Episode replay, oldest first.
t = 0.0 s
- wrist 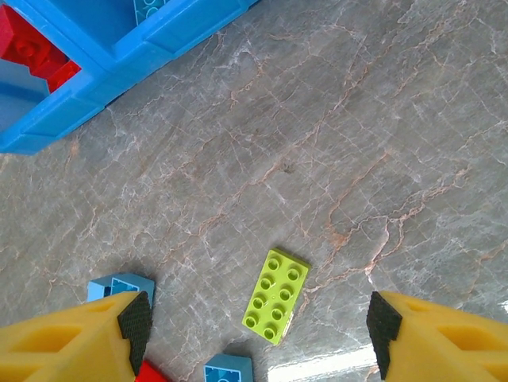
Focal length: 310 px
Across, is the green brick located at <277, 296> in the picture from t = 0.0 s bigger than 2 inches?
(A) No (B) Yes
A

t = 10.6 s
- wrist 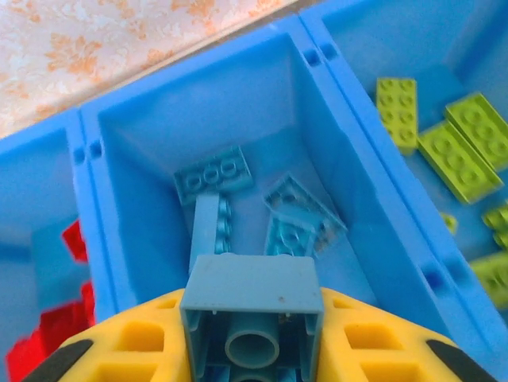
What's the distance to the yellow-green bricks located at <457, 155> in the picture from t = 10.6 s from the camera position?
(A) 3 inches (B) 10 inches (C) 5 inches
B

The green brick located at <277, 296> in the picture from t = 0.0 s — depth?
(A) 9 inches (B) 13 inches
A

